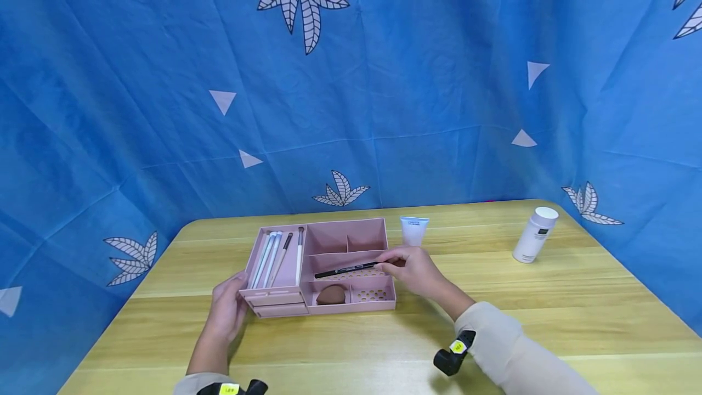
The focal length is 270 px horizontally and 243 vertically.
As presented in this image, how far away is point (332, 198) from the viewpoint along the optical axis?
2.329ft

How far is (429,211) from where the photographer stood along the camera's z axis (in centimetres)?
71.1

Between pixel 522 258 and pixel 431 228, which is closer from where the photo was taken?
pixel 522 258

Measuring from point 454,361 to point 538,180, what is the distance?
0.536 metres

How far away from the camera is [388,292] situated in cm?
51.6

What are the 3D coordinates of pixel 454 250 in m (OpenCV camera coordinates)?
(0.235, 0.131, 0.594)

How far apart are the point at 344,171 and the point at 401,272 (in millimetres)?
325

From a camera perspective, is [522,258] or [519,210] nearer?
[522,258]

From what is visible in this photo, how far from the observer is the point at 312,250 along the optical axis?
59.6 centimetres

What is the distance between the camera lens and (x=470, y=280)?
520 mm

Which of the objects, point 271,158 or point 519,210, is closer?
point 271,158

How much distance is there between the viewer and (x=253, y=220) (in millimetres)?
734

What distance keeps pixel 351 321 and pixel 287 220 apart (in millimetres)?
354

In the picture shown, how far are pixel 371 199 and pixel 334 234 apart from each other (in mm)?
192

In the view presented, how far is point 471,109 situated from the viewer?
0.565m

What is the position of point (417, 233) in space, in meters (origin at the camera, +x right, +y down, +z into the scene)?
(0.137, 0.079, 0.528)

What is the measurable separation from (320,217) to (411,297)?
0.344m

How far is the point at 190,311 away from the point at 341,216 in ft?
1.351

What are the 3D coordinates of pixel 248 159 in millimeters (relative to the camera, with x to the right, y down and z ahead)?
(-232, -97, 616)

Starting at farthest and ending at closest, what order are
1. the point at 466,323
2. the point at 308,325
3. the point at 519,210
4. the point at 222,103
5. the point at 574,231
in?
1. the point at 519,210
2. the point at 574,231
3. the point at 222,103
4. the point at 308,325
5. the point at 466,323

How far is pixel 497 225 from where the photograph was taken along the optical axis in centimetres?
64.7

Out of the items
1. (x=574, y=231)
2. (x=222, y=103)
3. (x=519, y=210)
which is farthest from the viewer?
(x=519, y=210)

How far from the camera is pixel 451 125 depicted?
0.586 m
